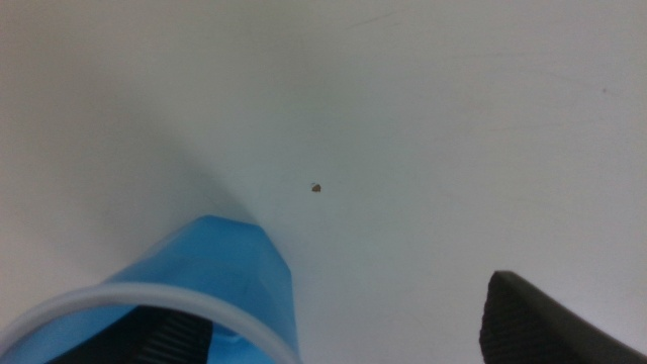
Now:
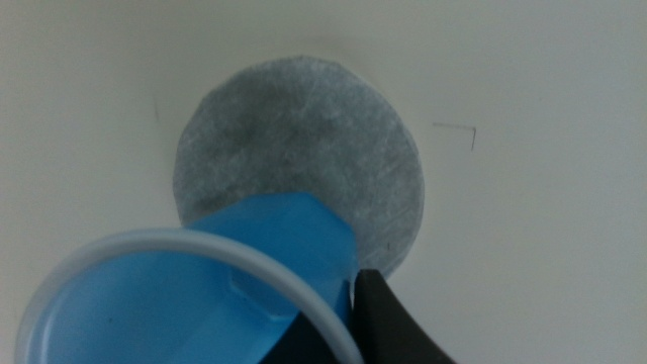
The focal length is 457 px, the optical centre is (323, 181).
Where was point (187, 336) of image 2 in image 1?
out of view
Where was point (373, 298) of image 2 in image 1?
on the gripper
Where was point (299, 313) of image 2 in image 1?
on the gripper
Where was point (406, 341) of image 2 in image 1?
on the gripper
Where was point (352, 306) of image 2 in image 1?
on the gripper
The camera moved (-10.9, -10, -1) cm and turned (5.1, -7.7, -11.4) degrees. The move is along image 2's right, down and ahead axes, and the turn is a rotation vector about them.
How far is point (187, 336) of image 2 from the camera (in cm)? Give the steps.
In image 1: out of view, so can't triangulate
Depth ≈ 13.7 cm
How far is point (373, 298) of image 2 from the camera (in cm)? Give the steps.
In image 1: it moves with the camera, so can't triangulate
Depth ≈ 9.9 cm
